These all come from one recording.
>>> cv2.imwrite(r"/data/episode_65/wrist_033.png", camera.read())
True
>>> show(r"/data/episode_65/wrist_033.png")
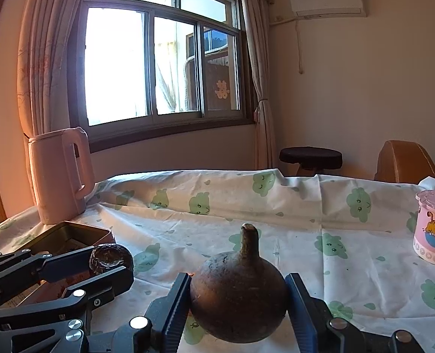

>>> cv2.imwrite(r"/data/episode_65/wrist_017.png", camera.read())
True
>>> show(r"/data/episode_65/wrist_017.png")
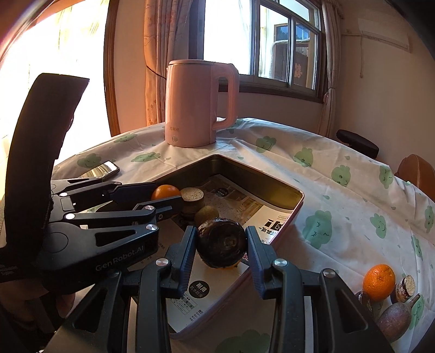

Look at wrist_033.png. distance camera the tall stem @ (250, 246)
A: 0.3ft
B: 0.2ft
A

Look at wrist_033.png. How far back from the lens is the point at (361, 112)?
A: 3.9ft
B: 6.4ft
B

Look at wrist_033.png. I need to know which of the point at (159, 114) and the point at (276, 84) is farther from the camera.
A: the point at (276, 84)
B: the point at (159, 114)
A

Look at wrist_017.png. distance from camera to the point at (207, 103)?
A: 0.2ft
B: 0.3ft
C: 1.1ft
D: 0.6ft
C

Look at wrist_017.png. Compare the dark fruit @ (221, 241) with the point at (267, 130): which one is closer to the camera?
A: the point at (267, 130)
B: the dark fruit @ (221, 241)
B

